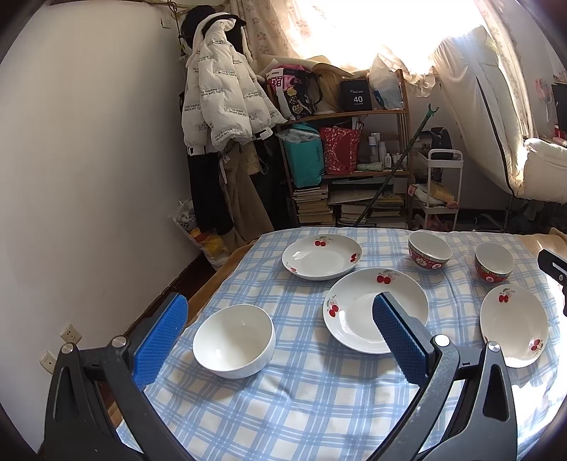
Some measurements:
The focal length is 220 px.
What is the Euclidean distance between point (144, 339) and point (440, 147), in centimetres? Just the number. 107.7
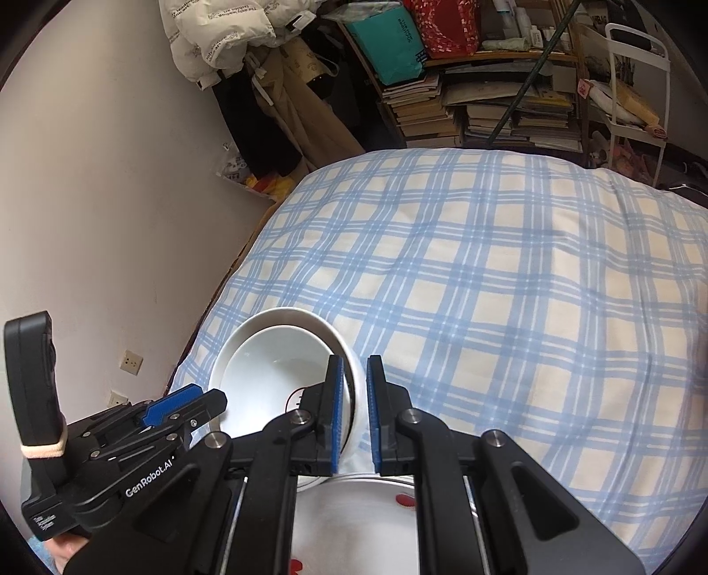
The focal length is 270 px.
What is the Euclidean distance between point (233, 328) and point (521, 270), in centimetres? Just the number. 33.6
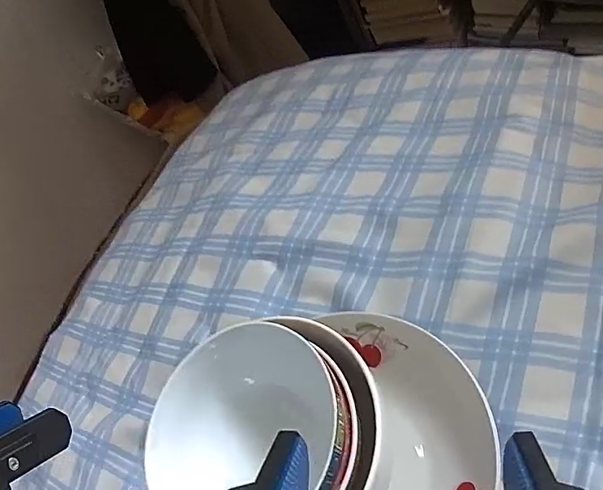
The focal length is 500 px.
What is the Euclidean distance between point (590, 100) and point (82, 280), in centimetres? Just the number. 124.9
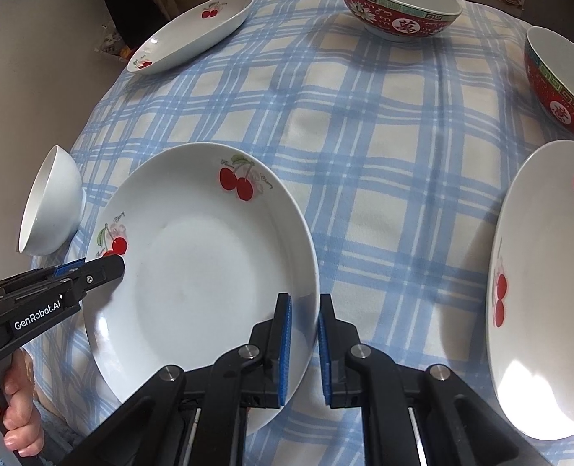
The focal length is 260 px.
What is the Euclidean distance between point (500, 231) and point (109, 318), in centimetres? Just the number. 26.2
